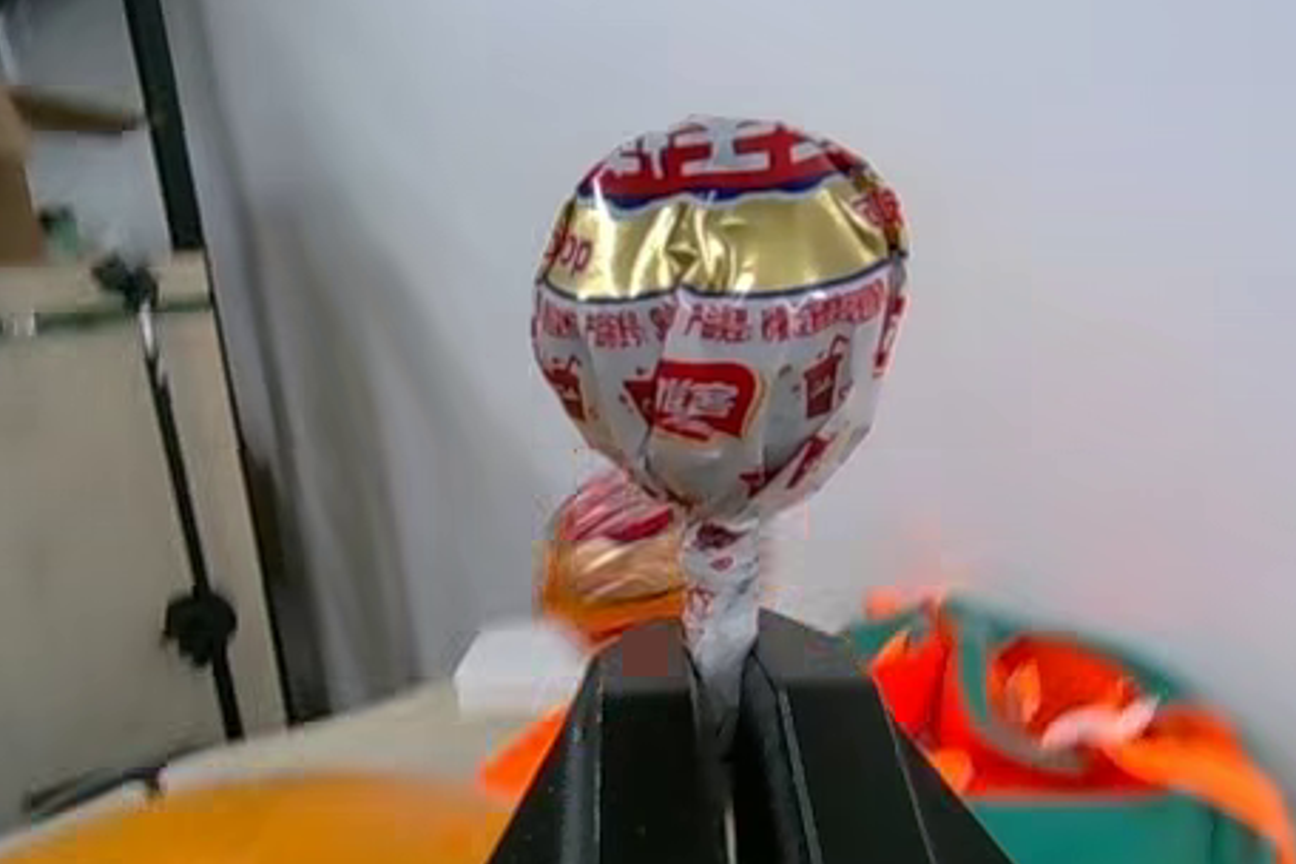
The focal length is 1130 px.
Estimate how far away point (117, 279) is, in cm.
94.1
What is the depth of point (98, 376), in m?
0.952
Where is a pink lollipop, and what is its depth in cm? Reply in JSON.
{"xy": [723, 325], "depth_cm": 7.8}
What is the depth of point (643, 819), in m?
0.068
